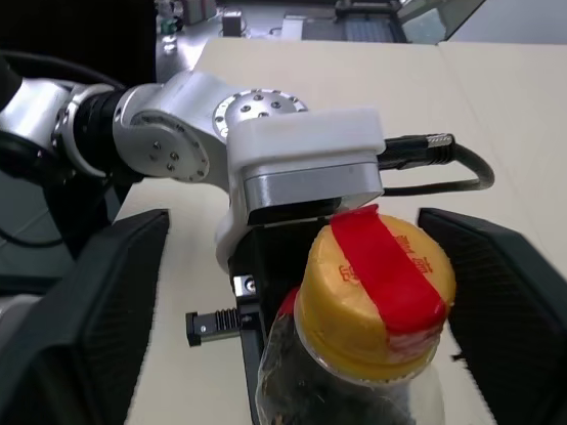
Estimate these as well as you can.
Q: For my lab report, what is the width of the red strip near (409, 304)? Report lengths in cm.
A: 1.0 centimetres
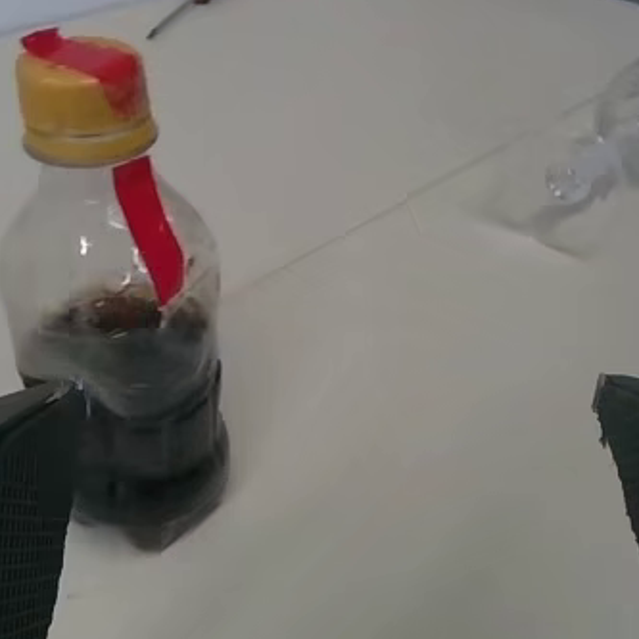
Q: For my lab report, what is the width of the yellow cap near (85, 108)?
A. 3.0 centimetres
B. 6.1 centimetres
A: A.
